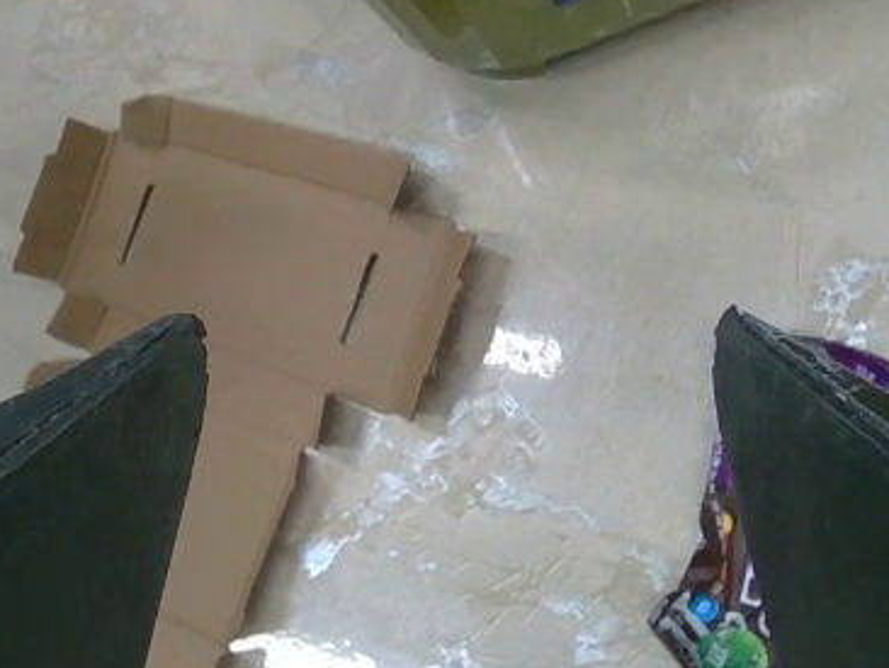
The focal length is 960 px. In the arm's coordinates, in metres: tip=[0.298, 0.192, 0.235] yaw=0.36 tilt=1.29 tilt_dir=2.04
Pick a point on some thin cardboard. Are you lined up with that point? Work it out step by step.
Thin cardboard: pixel (258, 227)
Going straight down, the gripper lands at: (675, 493)
Gap right in the picture ≈ -0.173 m
Gap up in the picture ≈ 0.121 m
Picture right, in the arm's axes = (cos(yaw), sin(yaw)) = (cos(0.36), sin(0.36)) = (0.936, 0.352)
Picture up, in the arm's axes = (-sin(yaw), cos(yaw)) = (-0.352, 0.936)
Move = gap right × picture right + gap up × picture up = -0.173 × (0.936, 0.352) + 0.121 × (-0.352, 0.936) = (-0.205, 0.052) m
New position = tip + move = (0.298, 0.192) + (-0.205, 0.052) = (0.093, 0.244) m
Length of the move = √((-0.205)² + 0.052²) = 0.211 m
Lined up (within 0.02 m)? 0.211 ≥ 0.02, so no
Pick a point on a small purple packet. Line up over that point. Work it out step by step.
Small purple packet: pixel (712, 618)
Going straight down, the gripper lands at: (675, 493)
Gap right in the picture ≈ 0.011 m
Gap up in the picture ≈ -0.041 m
Picture right, in the arm's axes = (cos(yaw), sin(yaw)) = (cos(0.36), sin(0.36)) = (0.936, 0.352)
Picture up, in the arm's axes = (-sin(yaw), cos(yaw)) = (-0.352, 0.936)
Move = gap right × picture right + gap up × picture up = 0.011 × (0.936, 0.352) + (-0.041) × (-0.352, 0.936) = (0.025, -0.035) m
New position = tip + move = (0.298, 0.192) + (0.025, -0.035) = (0.323, 0.157) m
Length of the move = √(0.025² + (-0.035)²) = 0.043 m
Lined up before moving (within 0.02 m)? 0.043 ≥ 0.02, so no
